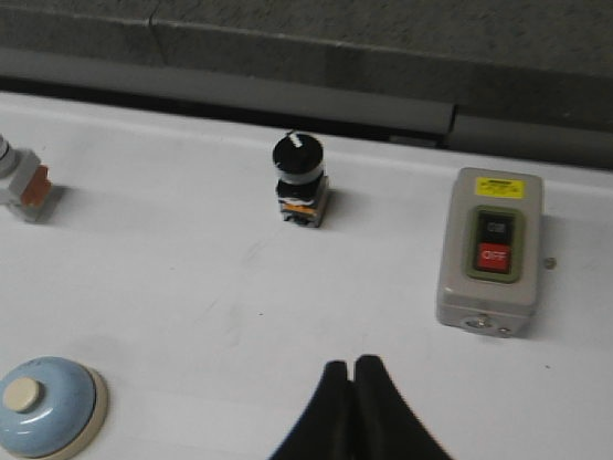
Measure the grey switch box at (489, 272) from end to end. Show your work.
Real size ≈ 10.9 cm
Edge pixels: (482, 333), (502, 171)
Apparent size = √((502 − 482)² + (333 − 171)²) = 163 px
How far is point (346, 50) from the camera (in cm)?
37.3
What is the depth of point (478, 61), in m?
0.361
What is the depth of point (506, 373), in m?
0.351
